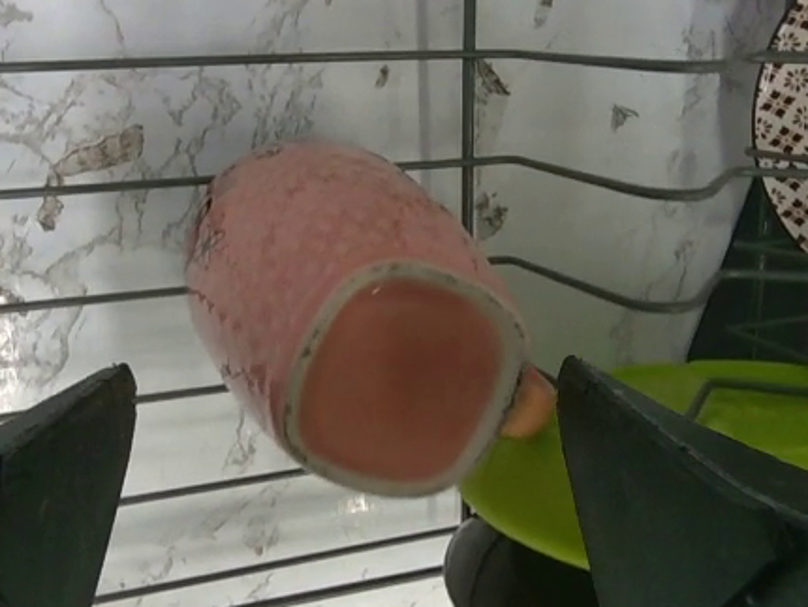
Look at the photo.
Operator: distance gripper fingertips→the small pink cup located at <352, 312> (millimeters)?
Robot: 33
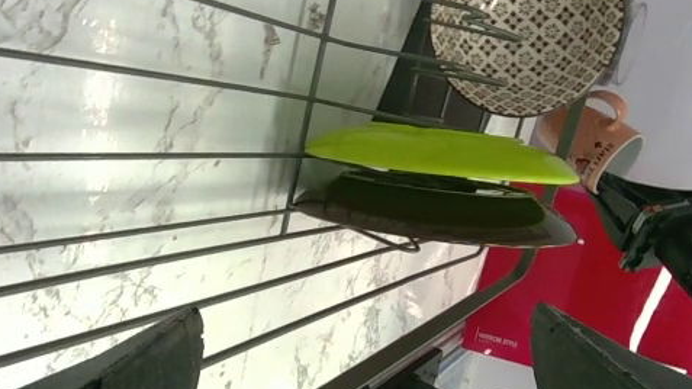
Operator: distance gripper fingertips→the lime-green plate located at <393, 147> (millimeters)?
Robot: 132
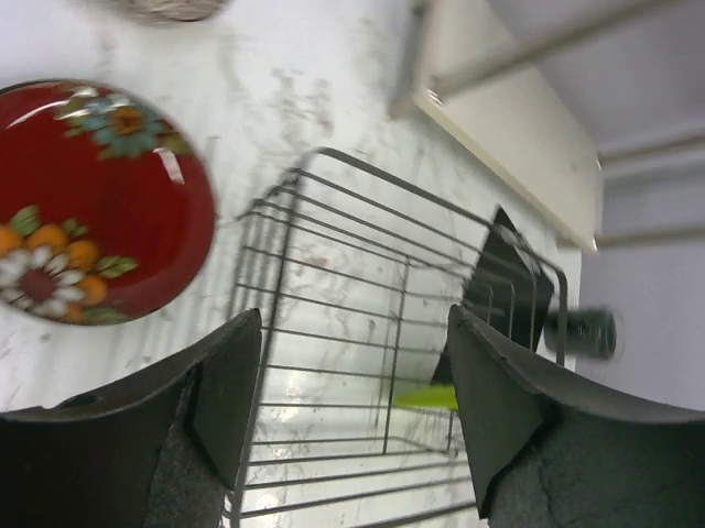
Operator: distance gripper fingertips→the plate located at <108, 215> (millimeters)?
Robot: 230
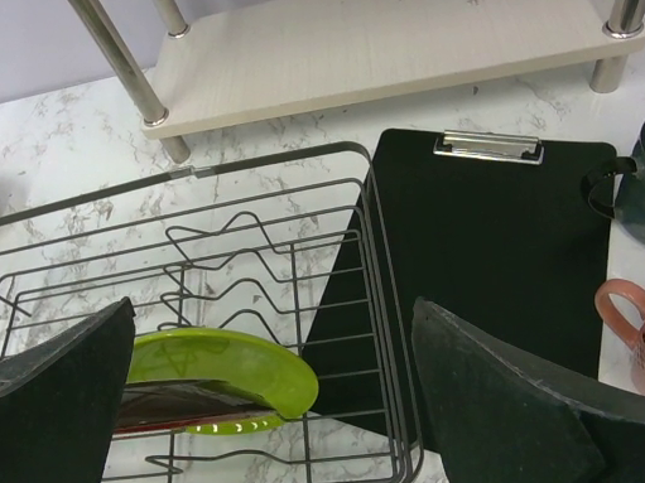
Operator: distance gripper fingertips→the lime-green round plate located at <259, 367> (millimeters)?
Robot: 177
